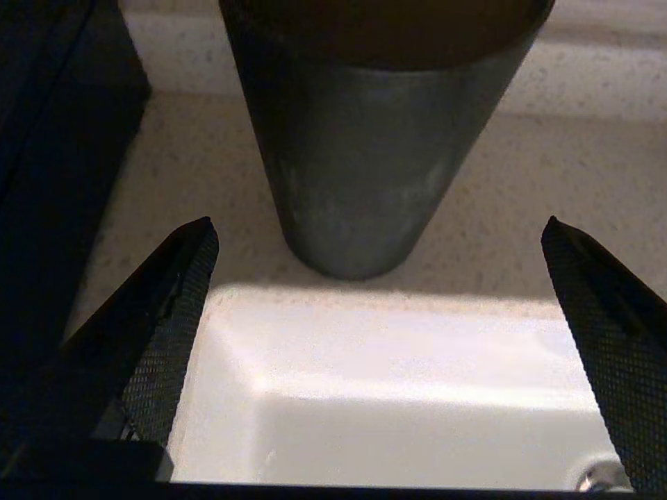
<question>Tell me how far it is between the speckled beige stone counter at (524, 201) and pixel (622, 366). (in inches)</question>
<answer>6.1 inches.</answer>
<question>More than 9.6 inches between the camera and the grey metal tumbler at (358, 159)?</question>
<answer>No.</answer>
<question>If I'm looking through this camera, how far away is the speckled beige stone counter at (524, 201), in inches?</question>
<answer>8.8 inches.</answer>
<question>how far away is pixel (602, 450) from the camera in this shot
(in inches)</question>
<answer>11.3 inches.</answer>
